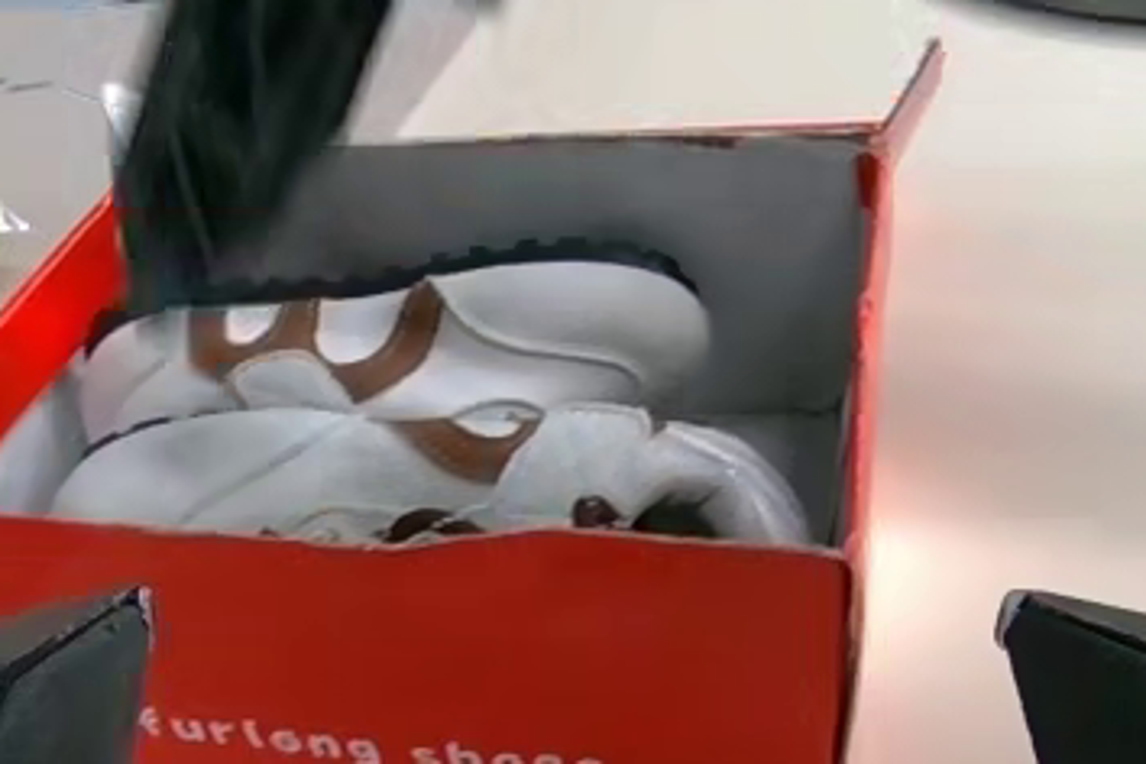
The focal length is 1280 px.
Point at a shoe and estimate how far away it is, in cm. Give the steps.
Pixel: (315, 474)
Edges: (72, 474), (775, 474)
Size in the image = 775 - 72 = 703 px
Actual size: about 15.1 cm
Depth = focal length * actual size / size in the image = 1280 * 15.1 / 703 = 27.5 cm
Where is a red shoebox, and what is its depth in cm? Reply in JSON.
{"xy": [610, 681], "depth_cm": 22.6}
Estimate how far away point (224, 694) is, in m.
0.258
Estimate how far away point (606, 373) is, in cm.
30.4
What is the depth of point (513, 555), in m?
0.211
